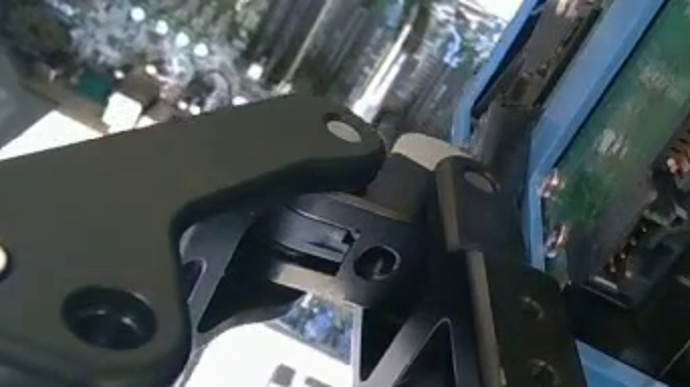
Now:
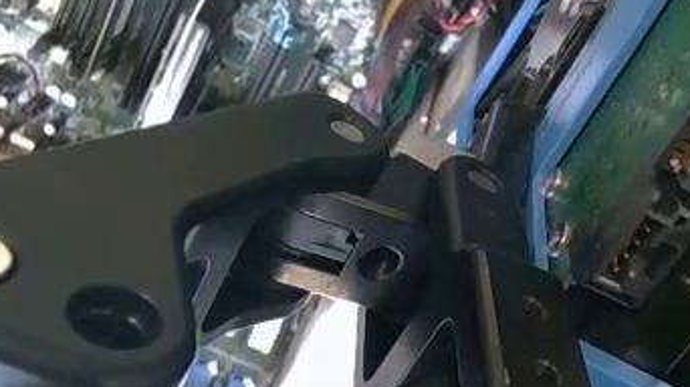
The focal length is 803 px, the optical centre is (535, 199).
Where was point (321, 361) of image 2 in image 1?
hidden
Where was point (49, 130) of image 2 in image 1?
hidden
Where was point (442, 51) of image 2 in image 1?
hidden
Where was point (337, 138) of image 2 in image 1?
on the gripper
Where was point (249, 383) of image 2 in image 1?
hidden
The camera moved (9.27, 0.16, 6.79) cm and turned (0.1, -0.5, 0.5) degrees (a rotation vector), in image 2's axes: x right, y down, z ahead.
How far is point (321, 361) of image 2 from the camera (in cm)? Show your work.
Same point in image 1: hidden, so can't triangulate
Depth ≈ 39.0 cm
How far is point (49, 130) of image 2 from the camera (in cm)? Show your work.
Same point in image 1: hidden, so can't triangulate
Depth ≈ 48.1 cm
